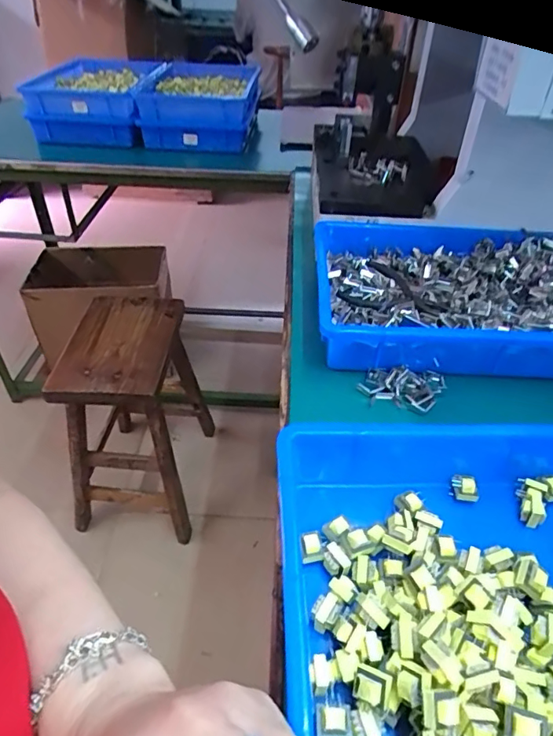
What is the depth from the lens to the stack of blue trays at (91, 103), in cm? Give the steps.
Edges: (24, 115), (164, 64)
True size parallel to the image plane ≈ 35.0 cm
Size in pixels = √((164 − 24)² + (115 − 64)²) = 149 px
Focal length ≈ 490 px
Depth = focal length × true size ÷ size in pixels = 490 × 35.0 ÷ 149 = 115.1 cm
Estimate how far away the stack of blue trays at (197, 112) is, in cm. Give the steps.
Edges: (135, 102), (259, 102)
True size parallel to the image plane ≈ 29.6 cm
Size in pixels = 259 − 135 = 124 px
Depth = focal length × true size ÷ size in pixels = 490 × 29.6 ÷ 124 = 117.0 cm
